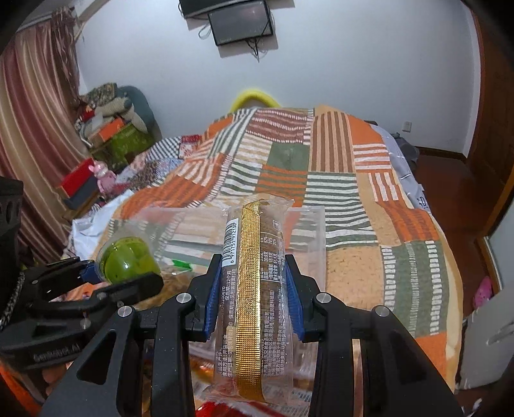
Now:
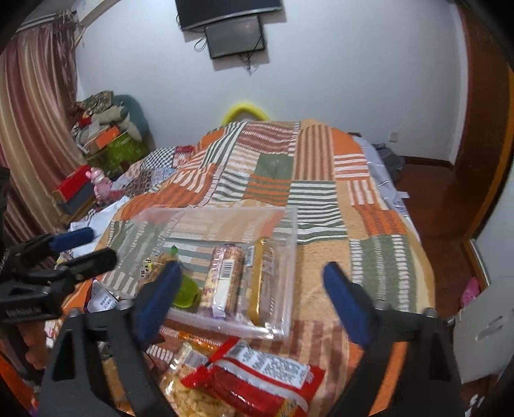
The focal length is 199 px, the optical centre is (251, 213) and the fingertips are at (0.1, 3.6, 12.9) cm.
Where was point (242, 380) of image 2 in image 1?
out of view
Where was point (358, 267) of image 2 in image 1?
[392, 280]
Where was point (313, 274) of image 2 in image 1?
[340, 288]
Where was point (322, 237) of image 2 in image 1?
[349, 242]
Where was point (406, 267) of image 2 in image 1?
[440, 279]
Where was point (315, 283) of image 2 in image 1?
[344, 299]
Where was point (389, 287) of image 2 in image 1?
[423, 303]
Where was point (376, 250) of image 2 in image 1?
[410, 260]
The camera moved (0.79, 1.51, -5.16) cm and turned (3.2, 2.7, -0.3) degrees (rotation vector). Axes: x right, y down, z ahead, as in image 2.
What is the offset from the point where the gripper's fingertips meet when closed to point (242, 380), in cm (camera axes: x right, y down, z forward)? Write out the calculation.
In image 1: out of view, so can't triangulate
Depth ≈ 12.6 cm
Right of the camera ≈ -0.7 cm
Down from the camera ≈ 14.5 cm
Offset = (right, down, depth) - fingertips = (-0.7, 14.5, 12.6) - (0.1, 3.6, 12.9) = (-0.8, 10.9, -0.3) cm
Between the fingers? no
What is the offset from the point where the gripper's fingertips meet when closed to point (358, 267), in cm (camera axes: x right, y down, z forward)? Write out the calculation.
In image 1: (392, 280)
Lens distortion: too large to triangulate
Depth ≈ 22.9 cm
Right of the camera ≈ 14.2 cm
Down from the camera ≈ 7.1 cm
Offset = (right, down, depth) - fingertips = (14.2, 7.1, 22.9) - (0.1, 3.6, 12.9) = (14.1, 3.5, 10.0) cm
Between the fingers? no
